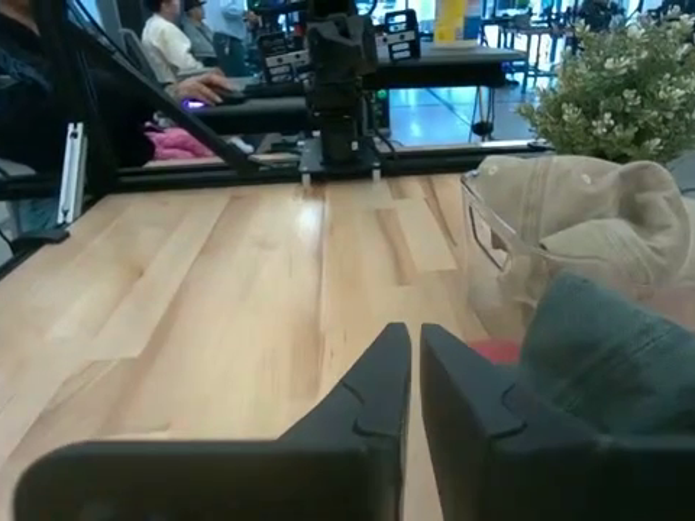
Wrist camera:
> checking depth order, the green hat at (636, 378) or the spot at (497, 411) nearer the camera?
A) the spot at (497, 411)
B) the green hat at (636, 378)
A
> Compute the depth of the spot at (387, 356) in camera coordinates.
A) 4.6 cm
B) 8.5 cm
B
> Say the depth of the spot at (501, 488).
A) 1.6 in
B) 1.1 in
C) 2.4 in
C
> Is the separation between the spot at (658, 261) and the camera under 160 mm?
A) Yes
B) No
B
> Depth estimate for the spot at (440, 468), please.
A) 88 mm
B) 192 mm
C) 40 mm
A
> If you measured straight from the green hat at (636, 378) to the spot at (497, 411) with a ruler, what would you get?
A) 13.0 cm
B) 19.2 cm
A
